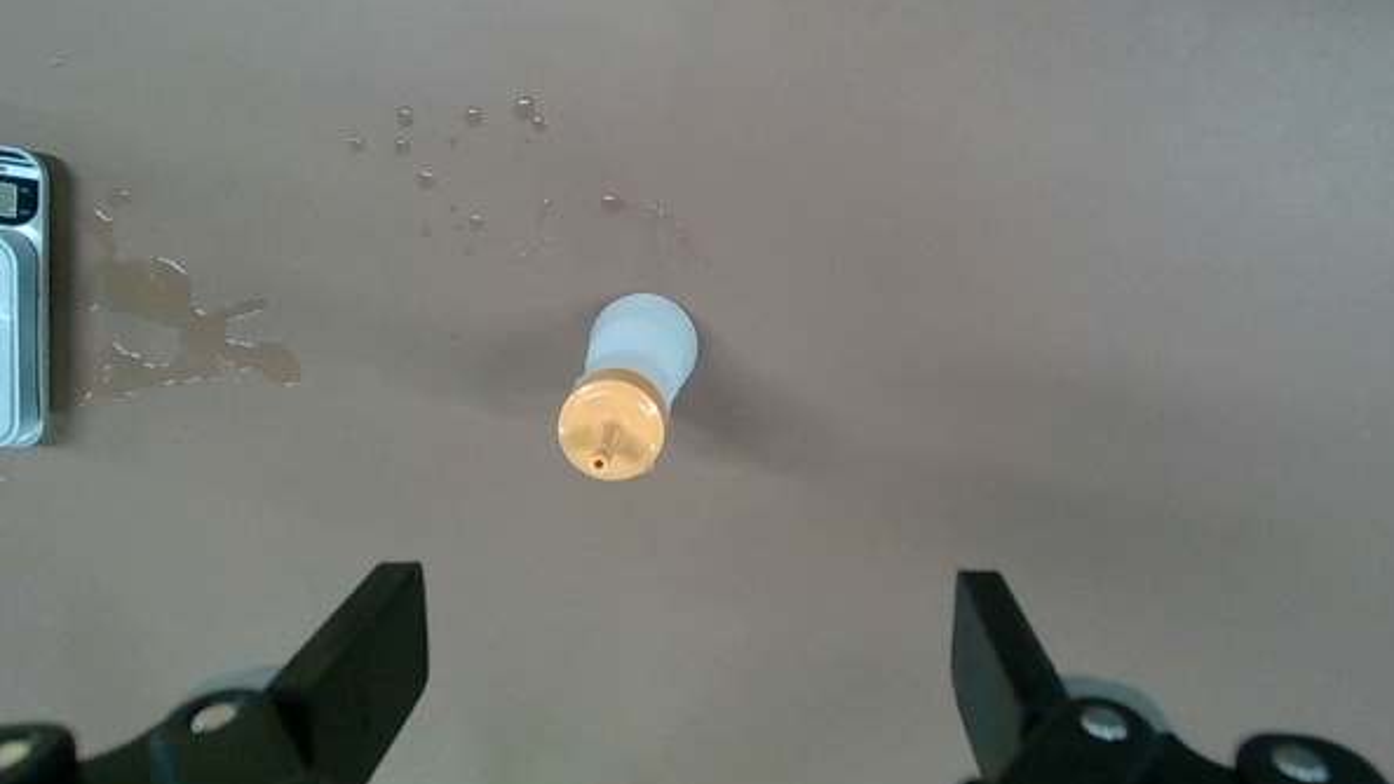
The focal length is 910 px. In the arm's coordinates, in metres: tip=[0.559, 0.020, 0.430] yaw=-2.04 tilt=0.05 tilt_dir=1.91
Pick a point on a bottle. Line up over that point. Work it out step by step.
Bottle: at (644, 339)
Where the gripper would land: (757, 248)
Gap right in the image: about -0.064 m
Gap up in the image: about -0.042 m
Image right, in the arm's axes = (cos(yaw), sin(yaw)) = (cos(-2.04), sin(-2.04)) = (-0.452, -0.892)
Image up, in the arm's axes = (-sin(yaw), cos(yaw)) = (0.892, -0.452)
Move = gap right * image right + gap up * image up = -0.064 * (-0.452, -0.892) + (-0.042) * (0.892, -0.452) = (-0.009, 0.076) m
Target = tip + move = (0.559, 0.020) + (-0.009, 0.076) = (0.550, 0.096) m
Length of the move = sqrt((-0.009)^2 + 0.076^2) = 0.077 m
Lined up before moving (within 0.02 m)? 0.077 >= 0.02, so no
